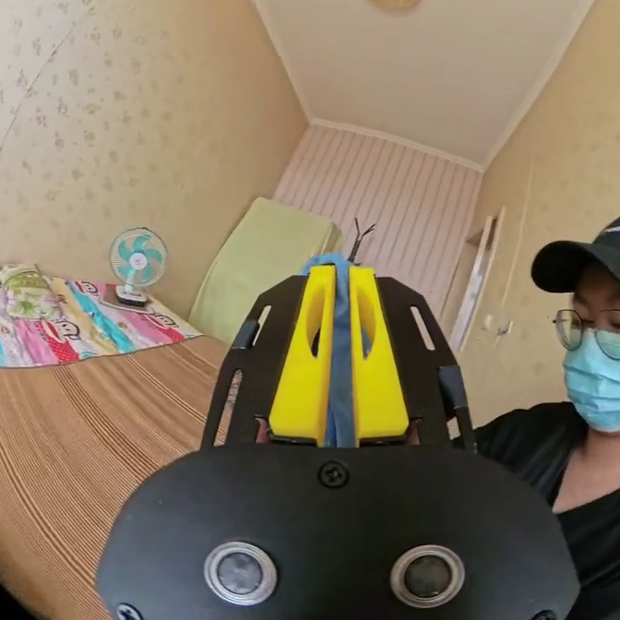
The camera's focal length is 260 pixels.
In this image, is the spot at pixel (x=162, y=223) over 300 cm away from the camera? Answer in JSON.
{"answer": false}
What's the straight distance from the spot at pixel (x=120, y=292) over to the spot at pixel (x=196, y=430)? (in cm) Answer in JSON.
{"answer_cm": 114.5}
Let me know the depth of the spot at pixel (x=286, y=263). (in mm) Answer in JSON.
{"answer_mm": 2312}
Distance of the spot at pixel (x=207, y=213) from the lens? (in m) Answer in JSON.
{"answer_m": 2.040}
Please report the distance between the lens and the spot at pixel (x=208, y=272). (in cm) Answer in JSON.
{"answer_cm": 236.1}
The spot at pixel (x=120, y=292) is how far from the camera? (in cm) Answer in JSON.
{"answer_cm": 149.2}
